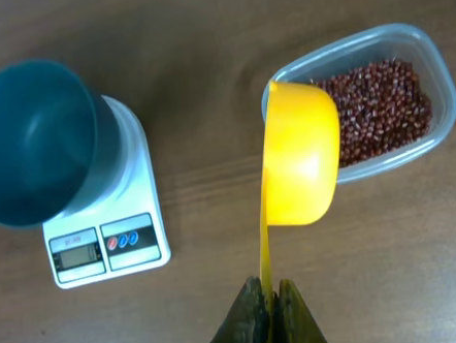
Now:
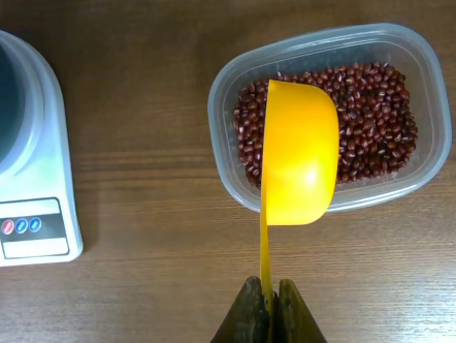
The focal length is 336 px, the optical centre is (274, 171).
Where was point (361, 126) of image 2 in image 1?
[384, 108]
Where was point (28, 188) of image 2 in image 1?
[126, 209]
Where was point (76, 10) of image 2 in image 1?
[149, 71]
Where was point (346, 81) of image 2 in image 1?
[365, 77]
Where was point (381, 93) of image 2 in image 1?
[395, 81]
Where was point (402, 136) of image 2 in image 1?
[419, 109]
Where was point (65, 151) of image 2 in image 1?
[151, 175]
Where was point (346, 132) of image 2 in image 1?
[372, 115]
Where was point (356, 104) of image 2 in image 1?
[376, 93]
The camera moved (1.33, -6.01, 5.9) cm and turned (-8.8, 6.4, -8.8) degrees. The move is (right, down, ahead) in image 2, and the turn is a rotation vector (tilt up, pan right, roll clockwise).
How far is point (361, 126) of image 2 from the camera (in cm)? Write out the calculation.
Same point in image 1: (384, 108)
Lens distortion: small
Without the rotation = (384, 108) rotated by (8.8, -6.4, 8.8) degrees = (359, 71)
Disparity in y = 71 − 126 = -55 px
Pixels from centre = 71 − 171 = -100 px
Depth = (focal length × move down − pixels from centre × move ahead) ÷ disparity = (336 × (-6.01) − (-100) × 5.9) ÷ (-55) = (-2019.36 − (-590)) ÷ (-55) = -1429.36 ÷ (-55) = 26.0 cm
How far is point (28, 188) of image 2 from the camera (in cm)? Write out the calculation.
Same point in image 1: (126, 209)
Lens distortion: small
Without the rotation = (126, 209) rotated by (8.8, -6.4, 8.8) degrees = (78, 131)
Disparity in y = 131 − 188 = -57 px
Pixels from centre = 131 − 171 = -40 px
Depth = (focal length × move down − pixels from centre × move ahead) ÷ disparity = (336 × (-6.01) − (-40) × 5.9) ÷ (-57) = (-2019.36 − (-236)) ÷ (-57) = -1783.36 ÷ (-57) = 31.3 cm
